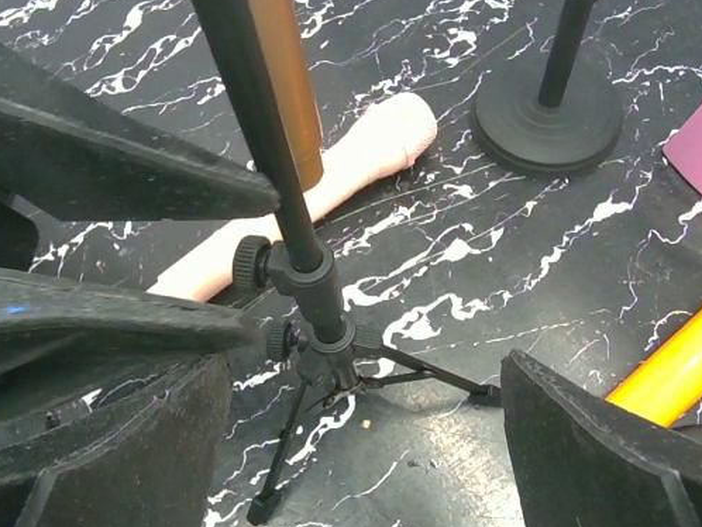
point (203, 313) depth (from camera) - 5 inches
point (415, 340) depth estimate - 14 inches
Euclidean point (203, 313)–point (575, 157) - 13 inches
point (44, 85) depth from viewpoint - 5 inches
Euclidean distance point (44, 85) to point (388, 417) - 10 inches
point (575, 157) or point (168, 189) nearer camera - Point (168, 189)
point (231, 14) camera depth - 4 inches
